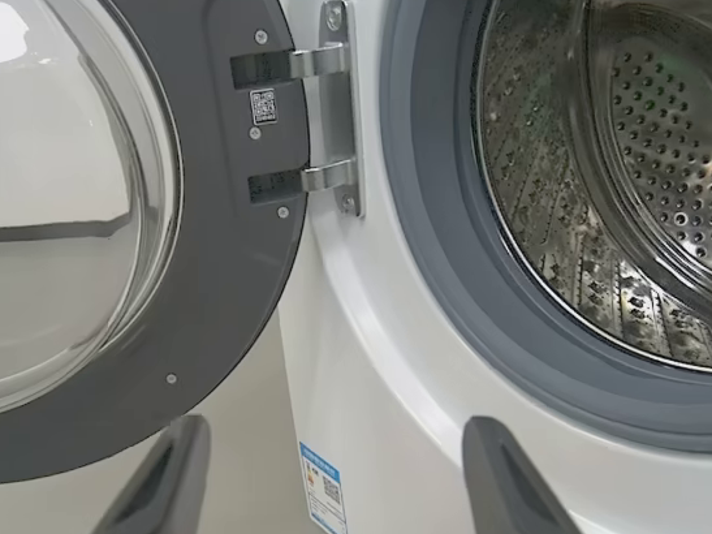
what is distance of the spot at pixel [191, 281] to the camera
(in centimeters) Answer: 41.5 cm.
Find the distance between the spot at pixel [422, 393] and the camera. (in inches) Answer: 17.9 in.
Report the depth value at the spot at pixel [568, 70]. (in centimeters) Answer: 60.1 cm.
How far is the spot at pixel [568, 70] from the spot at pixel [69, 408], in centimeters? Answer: 50.6 cm.
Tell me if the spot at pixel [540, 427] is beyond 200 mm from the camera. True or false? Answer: True.
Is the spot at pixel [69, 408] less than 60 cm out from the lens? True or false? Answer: True.
